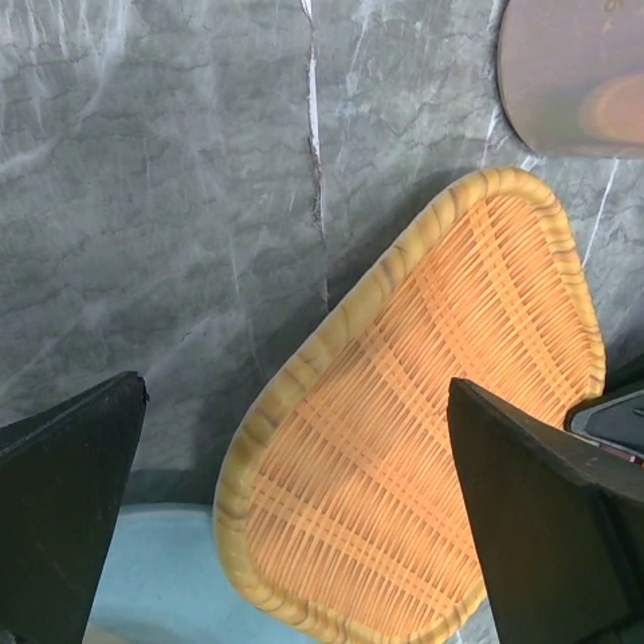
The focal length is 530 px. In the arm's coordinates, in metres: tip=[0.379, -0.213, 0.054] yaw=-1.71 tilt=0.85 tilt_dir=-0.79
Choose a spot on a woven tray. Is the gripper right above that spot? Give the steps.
Woven tray: pixel (346, 540)
Going straight down, the gripper lands at: (268, 373)
Offset right in the picture ≈ 0.040 m
Offset up in the picture ≈ -0.080 m
Picture right, in the arm's axes = (cos(yaw), sin(yaw)) = (cos(-1.71), sin(-1.71)) = (-0.139, -0.990)
Picture up, in the arm's axes = (-sin(yaw), cos(yaw)) = (0.990, -0.139)
Move = offset right · picture right + offset up · picture up = 0.040 · (-0.139, -0.990) + (-0.080) · (0.990, -0.139) = (-0.085, -0.028) m
Target = tip + move = (0.379, -0.213) + (-0.085, -0.028) = (0.294, -0.241) m
Distance to move = √((-0.085)² + (-0.028)²) = 0.089 m
Lined up (within 0.02 m)? 0.089 ≥ 0.02, so no
